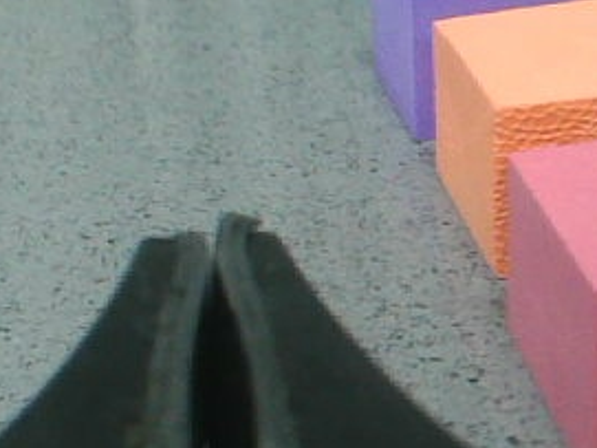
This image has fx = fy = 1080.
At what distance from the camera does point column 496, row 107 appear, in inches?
I'd estimate 12.2 inches.
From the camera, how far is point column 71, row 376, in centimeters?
About 8.8 centimeters from the camera.
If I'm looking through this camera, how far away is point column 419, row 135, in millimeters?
That's 409 millimeters.
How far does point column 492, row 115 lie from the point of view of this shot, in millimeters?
Close to 312 millimeters.
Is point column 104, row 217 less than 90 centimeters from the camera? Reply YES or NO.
YES
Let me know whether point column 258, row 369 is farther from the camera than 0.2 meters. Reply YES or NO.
NO
